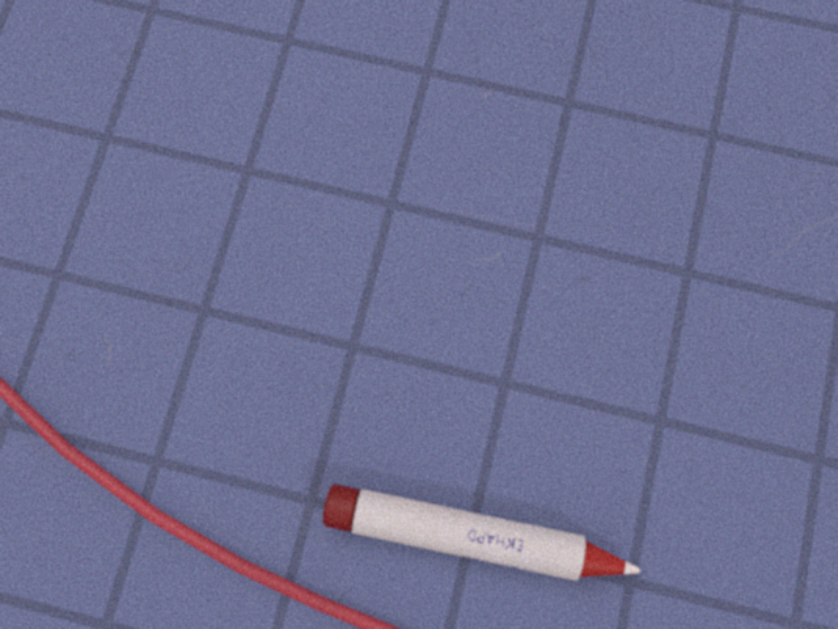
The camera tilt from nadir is 14 deg.
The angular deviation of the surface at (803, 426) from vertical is 90 deg.
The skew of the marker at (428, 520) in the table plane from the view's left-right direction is 12 deg.
